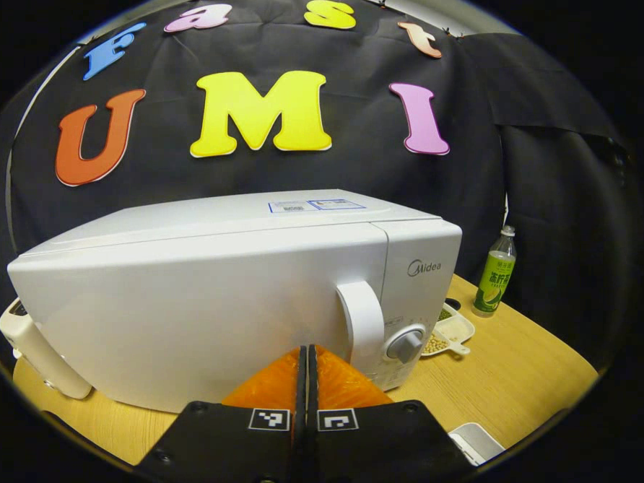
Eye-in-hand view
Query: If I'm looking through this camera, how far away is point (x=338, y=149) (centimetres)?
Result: 54.9
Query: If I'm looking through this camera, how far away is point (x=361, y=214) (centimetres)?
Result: 17.8
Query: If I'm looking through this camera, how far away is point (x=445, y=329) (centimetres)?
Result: 33.8
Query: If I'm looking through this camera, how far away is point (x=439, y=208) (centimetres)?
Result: 64.1
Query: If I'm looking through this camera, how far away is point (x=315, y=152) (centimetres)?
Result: 53.8
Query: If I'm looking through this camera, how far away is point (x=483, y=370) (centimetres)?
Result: 23.7
